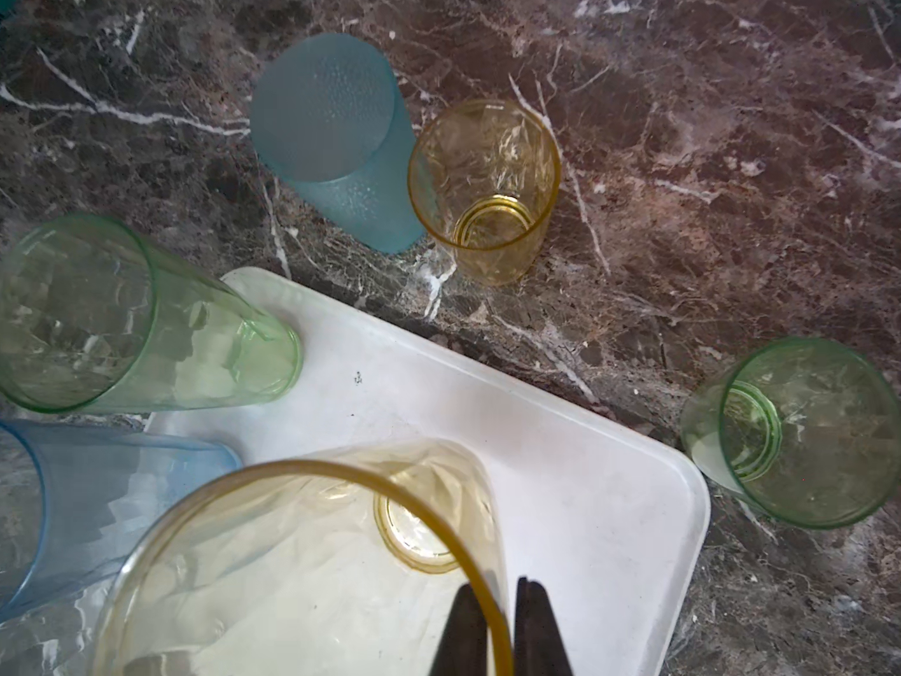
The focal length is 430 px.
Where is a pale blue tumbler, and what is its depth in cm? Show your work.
Location: (333, 139)
Edges: (273, 171), (410, 126)
Span in pixels = √((410 − 273)² + (171 − 126)²) = 144 px
Physical span ≈ 7.3 cm
Distance from the camera = focal length × physical span / span in pixels = 430 × 7.3 / 144 = 21.8 cm
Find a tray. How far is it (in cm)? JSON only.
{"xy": [600, 495], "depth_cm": 28.8}
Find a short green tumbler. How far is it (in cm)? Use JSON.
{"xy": [795, 434], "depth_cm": 27.0}
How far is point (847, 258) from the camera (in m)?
0.299
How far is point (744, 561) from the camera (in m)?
0.279
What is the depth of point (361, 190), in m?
0.228
